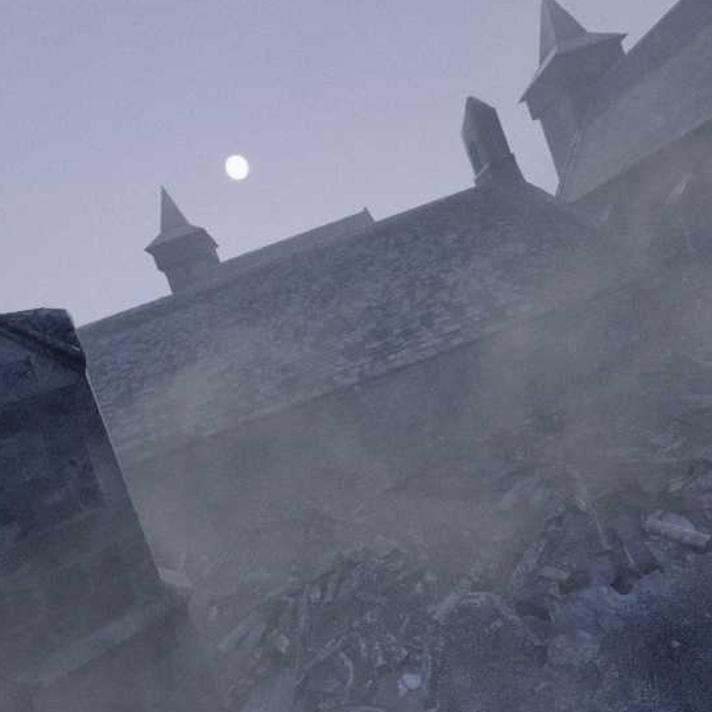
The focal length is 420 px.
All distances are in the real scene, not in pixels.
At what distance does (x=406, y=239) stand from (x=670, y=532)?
14.8 meters

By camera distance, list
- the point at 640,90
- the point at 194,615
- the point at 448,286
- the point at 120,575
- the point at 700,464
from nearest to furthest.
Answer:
1. the point at 120,575
2. the point at 700,464
3. the point at 194,615
4. the point at 448,286
5. the point at 640,90

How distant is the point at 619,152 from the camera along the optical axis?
20216 millimetres

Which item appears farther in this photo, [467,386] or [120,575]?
[467,386]

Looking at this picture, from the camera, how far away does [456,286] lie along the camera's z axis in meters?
15.7

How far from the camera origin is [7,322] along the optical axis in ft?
12.3

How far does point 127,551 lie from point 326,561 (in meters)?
4.59

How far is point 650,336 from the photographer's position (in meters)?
14.3

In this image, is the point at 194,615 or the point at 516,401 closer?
the point at 194,615

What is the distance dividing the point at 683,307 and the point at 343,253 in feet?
41.4

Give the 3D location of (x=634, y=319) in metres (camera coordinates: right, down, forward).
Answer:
(9.25, -1.22, 14.29)

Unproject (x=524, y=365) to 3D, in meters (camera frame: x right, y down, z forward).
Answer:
(5.50, 0.32, 14.03)

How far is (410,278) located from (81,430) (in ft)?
45.8

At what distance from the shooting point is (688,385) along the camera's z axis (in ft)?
34.3

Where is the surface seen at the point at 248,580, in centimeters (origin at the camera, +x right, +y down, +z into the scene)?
(-211, 438, 821)

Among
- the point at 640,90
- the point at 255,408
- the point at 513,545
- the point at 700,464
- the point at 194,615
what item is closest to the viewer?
the point at 513,545

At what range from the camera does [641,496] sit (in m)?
6.89

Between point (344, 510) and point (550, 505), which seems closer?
point (550, 505)

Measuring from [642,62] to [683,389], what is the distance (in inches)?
745

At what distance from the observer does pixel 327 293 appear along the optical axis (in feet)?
55.8

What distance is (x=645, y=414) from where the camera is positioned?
9.56 metres

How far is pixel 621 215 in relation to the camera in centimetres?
2066

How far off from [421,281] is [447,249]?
220 centimetres
